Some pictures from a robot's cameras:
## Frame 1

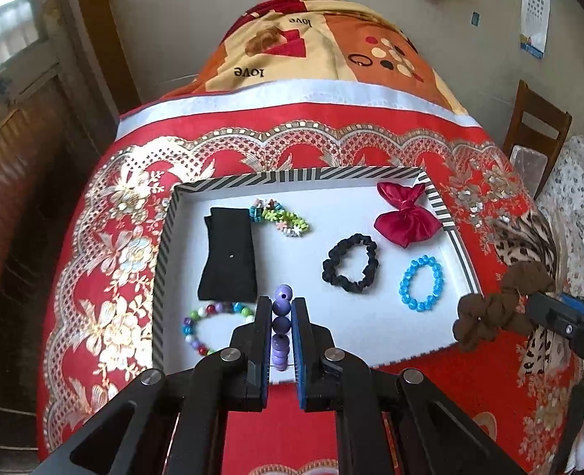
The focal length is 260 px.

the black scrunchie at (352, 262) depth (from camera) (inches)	11.0
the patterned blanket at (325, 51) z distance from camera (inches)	15.4
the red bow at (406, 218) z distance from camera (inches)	11.2
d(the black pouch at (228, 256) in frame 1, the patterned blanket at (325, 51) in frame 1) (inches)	16.4
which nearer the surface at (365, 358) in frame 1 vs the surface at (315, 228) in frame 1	surface at (365, 358) in frame 1
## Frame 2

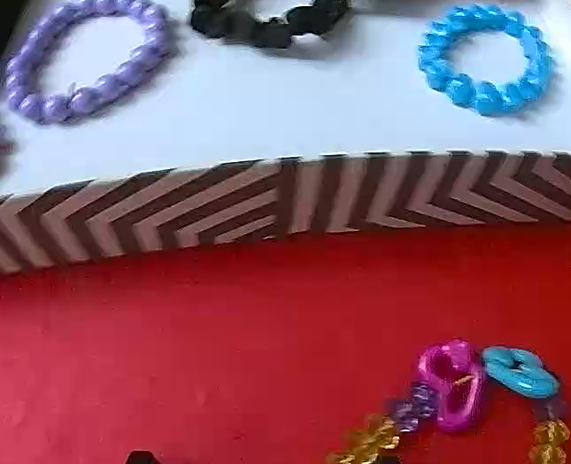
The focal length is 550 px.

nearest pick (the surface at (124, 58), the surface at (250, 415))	surface at (250, 415)
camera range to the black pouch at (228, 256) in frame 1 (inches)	9.8
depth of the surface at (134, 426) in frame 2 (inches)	5.0
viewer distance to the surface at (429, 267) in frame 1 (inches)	10.8
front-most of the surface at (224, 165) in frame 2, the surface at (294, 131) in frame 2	surface at (224, 165) in frame 2
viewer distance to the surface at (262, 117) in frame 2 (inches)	7.1
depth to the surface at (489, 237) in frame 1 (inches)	12.0
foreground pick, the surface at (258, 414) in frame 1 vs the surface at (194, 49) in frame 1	surface at (258, 414) in frame 1
